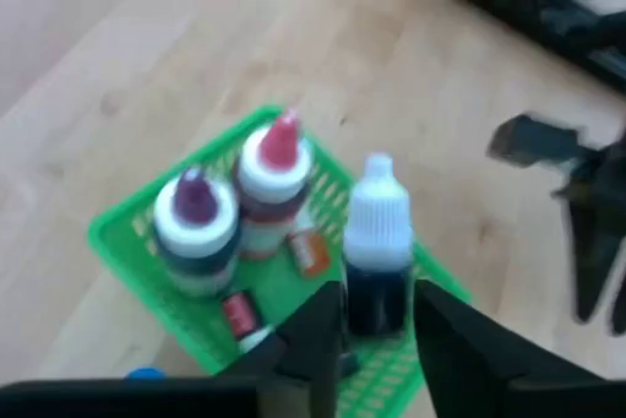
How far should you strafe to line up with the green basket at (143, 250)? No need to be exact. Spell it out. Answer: Left ninety-seven millimetres
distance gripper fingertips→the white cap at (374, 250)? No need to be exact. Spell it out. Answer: Eighteen millimetres
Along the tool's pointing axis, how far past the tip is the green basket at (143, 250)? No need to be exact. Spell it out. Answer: Sixty-five millimetres
